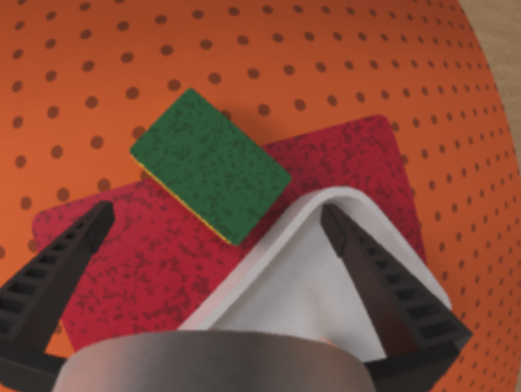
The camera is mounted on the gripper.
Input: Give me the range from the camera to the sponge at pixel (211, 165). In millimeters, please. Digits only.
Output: 225
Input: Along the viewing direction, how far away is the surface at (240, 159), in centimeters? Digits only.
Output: 23.2
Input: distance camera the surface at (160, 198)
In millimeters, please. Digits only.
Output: 248
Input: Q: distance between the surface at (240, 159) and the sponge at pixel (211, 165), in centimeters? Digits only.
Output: 2.3
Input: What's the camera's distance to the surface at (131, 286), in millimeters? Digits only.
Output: 236
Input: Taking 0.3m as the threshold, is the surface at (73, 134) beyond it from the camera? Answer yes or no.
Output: no
